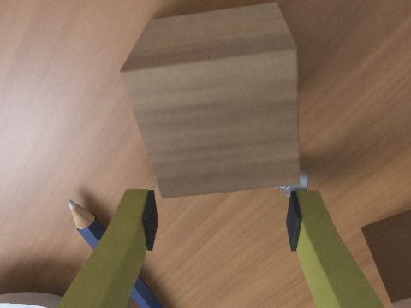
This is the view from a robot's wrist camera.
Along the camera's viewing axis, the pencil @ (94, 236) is 16.4 centimetres out.
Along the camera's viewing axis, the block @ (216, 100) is 8.6 centimetres out.
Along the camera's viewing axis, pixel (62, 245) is 18.4 centimetres out.
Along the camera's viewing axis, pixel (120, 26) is 11.8 centimetres out.
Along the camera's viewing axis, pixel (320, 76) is 12.4 centimetres out.
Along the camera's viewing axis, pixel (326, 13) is 11.1 centimetres out.
